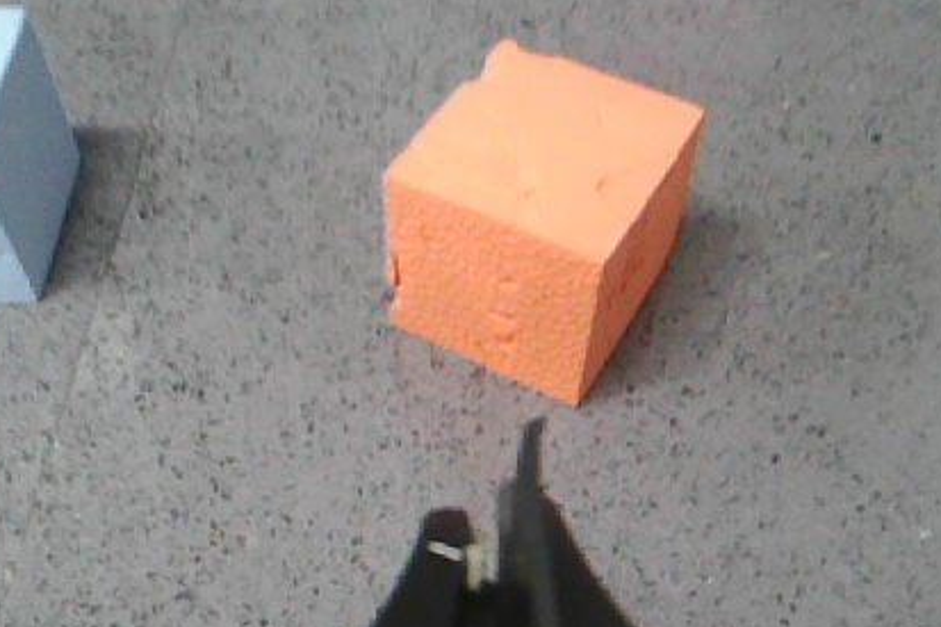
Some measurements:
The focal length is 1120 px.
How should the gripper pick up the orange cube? Grip it gently on two opposite sides, avoiding the chipped edges, and lift it straight up.
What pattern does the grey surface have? It is covered in small dark speckles.
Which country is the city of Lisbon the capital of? Lisbon is the capital of Portugal.
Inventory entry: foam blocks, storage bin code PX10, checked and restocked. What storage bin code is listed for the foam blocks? PX10
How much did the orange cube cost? I can't tell its price from the photo.
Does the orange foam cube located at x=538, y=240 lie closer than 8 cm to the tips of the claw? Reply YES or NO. NO.
